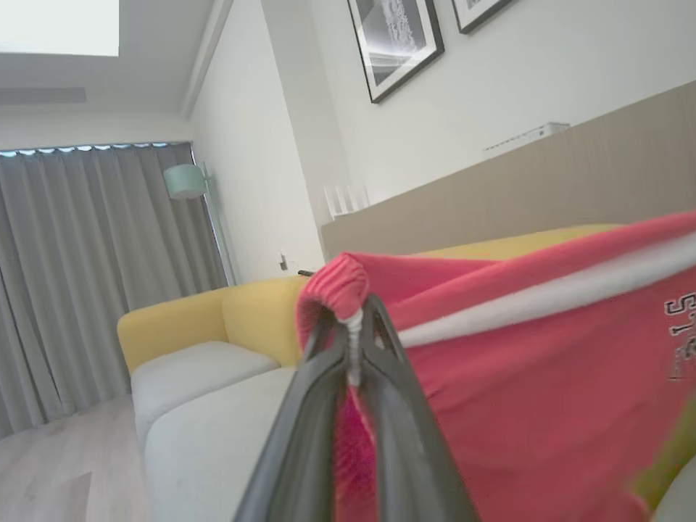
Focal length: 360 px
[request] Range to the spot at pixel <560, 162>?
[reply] Approximately 801 mm.
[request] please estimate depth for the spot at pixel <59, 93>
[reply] 2582 mm.
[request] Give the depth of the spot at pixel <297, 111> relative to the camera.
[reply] It's 1773 mm away.
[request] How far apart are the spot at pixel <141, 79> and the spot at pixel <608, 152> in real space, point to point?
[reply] About 3081 mm apart.
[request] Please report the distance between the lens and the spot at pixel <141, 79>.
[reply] Estimated at 2680 mm.
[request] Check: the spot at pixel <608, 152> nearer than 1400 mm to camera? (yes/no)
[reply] Yes
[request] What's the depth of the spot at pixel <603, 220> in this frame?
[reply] It's 746 mm away.
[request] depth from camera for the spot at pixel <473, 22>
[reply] It's roughly 1158 mm from the lens.
